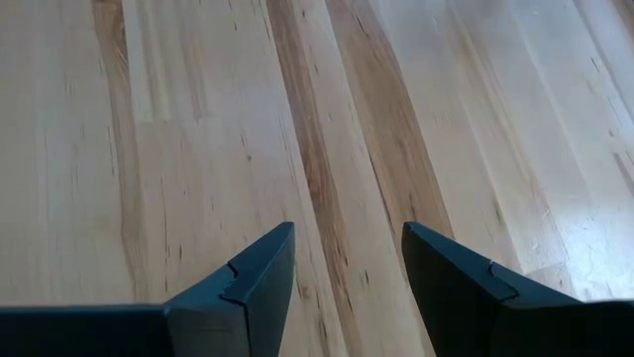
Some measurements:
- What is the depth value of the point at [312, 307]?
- 17.3cm
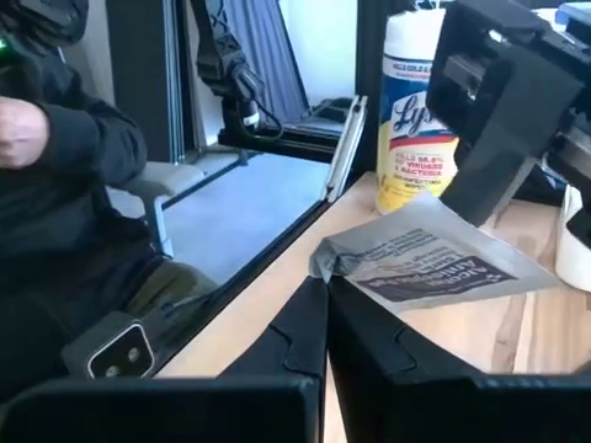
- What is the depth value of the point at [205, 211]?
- 212.1cm
